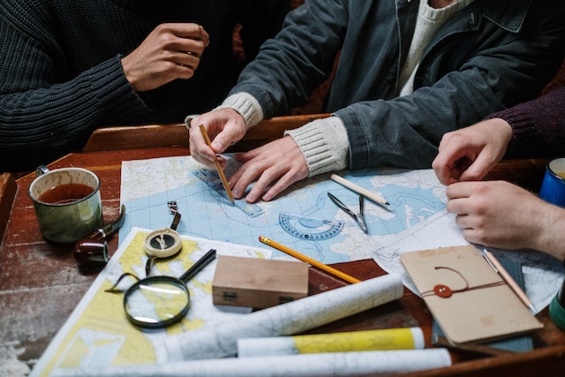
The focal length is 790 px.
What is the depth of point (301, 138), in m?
1.439
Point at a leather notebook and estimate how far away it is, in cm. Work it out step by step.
Pixel: (467, 295)
Edges: (405, 252), (527, 332)
Size in the image = √((527 - 405)² + (332 - 252)²) = 146 px
Actual size ≈ 20.7 cm
Depth = focal length × actual size / size in the image = 790 × 20.7 / 146 = 112.0 cm
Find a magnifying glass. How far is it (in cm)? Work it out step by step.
Pixel: (161, 297)
Edges: (129, 320), (214, 257)
Size in the image = √((214 - 129)² + (320 - 257)²) = 106 px
Actual size ≈ 15.1 cm
Depth = focal length × actual size / size in the image = 790 × 15.1 / 106 = 112.5 cm
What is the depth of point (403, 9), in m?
1.590
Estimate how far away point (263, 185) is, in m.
1.366
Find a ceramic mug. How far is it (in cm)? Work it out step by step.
Pixel: (66, 203)
Edges: (44, 166), (81, 238)
Size in the image = √((81 - 44)² + (238 - 166)²) = 81 px
Actual size ≈ 12.6 cm
Depth = focal length × actual size / size in the image = 790 × 12.6 / 81 = 122.9 cm
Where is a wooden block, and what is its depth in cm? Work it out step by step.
Pixel: (258, 282)
Edges: (212, 282), (307, 281)
Size in the image = √((307 - 212)² + (282 - 281)²) = 95 px
Actual size ≈ 13.6 cm
Depth = focal length × actual size / size in the image = 790 × 13.6 / 95 = 113.1 cm
